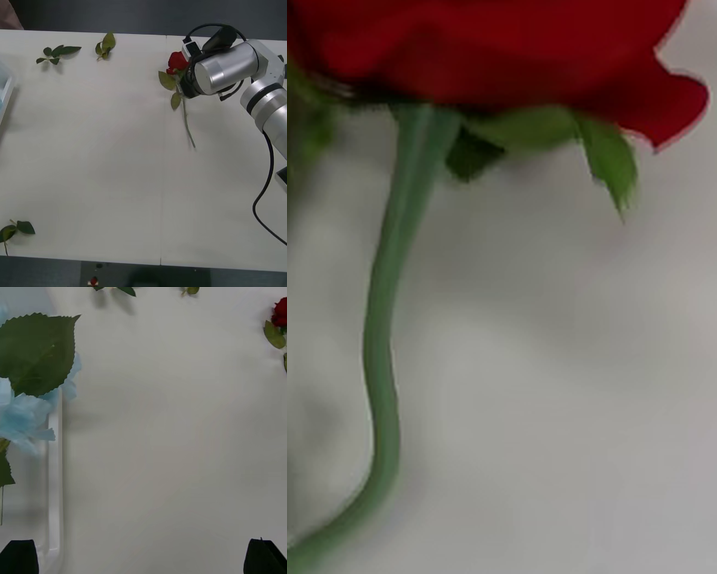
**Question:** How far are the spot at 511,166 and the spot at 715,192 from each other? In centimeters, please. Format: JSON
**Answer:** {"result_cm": 3.9}

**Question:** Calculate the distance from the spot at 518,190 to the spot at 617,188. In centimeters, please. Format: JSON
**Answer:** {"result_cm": 5.9}

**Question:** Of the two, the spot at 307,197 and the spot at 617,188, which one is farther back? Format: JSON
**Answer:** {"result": "spot at 307,197"}

